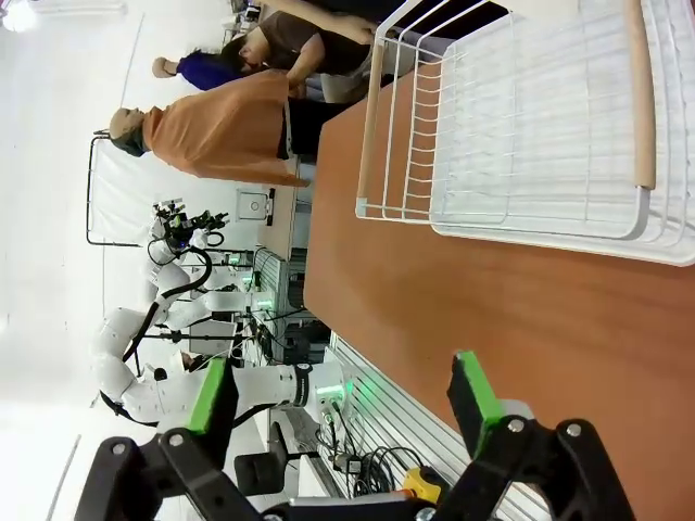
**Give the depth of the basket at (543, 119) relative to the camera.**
About 41.4 cm

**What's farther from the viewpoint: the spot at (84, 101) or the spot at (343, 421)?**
The spot at (84, 101)

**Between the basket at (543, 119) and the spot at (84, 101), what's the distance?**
About 531.6 cm

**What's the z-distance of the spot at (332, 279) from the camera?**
About 106.0 cm

